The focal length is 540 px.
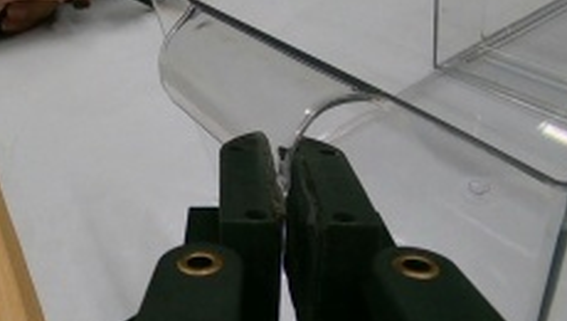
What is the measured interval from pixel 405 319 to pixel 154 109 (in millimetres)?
258

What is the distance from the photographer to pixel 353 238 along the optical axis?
0.255ft

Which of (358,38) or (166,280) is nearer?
(166,280)

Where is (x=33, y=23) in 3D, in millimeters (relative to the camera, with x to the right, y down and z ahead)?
(-208, -114, 428)

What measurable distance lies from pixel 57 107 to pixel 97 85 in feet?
0.098

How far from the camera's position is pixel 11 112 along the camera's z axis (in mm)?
323

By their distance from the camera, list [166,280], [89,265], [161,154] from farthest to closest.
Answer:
[161,154] > [89,265] > [166,280]

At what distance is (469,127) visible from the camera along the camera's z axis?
0.830 feet

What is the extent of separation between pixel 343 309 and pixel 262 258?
1.4cm

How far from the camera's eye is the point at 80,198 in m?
0.248

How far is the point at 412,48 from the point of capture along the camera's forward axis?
0.938 ft

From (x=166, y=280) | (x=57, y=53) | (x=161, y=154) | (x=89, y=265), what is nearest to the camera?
(x=166, y=280)

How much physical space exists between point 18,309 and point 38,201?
0.057m

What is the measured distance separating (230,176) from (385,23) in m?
0.203

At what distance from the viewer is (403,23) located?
0.277 metres

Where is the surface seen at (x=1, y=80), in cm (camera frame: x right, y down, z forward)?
(-20.0, -5.7, 36.2)

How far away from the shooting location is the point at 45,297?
8.01 inches

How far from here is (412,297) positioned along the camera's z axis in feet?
0.222

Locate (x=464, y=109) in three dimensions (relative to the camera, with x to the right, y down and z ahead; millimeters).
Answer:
(86, -24, 265)

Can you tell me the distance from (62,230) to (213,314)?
19.3 cm

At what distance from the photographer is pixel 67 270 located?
214 millimetres

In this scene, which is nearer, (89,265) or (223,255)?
(223,255)
